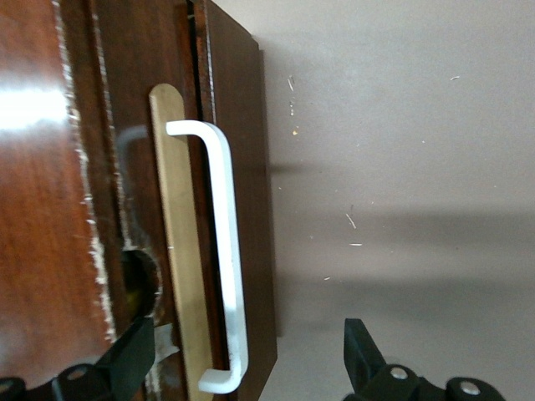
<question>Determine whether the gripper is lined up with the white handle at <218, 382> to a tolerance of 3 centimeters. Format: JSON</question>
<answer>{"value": false}</answer>
